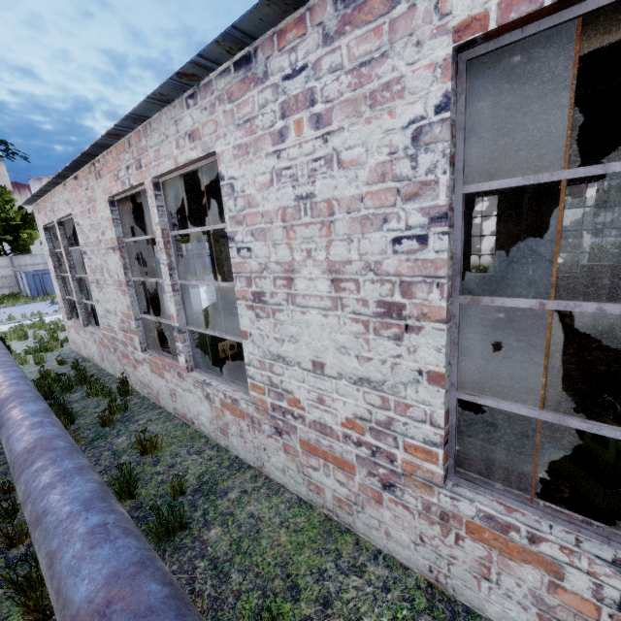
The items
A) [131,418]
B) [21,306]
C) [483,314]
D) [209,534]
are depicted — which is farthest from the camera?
[21,306]

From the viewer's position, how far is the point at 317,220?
2824 millimetres

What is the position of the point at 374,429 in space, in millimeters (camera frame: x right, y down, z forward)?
(604, 1129, 2949)

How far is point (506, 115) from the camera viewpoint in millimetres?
4430

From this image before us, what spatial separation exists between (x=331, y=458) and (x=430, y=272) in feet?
7.68

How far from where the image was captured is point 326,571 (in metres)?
3.08

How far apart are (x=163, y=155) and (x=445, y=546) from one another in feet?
18.1

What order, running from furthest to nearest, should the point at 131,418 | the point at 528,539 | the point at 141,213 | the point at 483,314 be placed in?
1. the point at 483,314
2. the point at 141,213
3. the point at 131,418
4. the point at 528,539

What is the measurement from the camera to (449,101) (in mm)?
1949

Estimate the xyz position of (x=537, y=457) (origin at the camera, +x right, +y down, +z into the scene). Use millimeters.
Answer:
(3061, 1986, 4195)

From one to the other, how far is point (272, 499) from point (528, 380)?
17.8 feet

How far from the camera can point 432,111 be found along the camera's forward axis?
202 centimetres

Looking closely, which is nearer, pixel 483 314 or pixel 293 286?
pixel 293 286

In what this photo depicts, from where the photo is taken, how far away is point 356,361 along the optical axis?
2900mm

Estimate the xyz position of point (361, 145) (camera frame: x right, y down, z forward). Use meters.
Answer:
(0.39, -1.27, 2.39)

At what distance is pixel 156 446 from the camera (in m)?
5.10

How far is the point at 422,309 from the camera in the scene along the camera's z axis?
93.4 inches

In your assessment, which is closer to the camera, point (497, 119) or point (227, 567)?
point (227, 567)

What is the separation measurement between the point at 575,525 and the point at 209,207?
8577 millimetres

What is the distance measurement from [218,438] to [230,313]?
2277 mm

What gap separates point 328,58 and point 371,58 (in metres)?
0.39

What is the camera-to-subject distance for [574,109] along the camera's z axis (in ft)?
14.3

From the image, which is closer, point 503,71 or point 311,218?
point 311,218
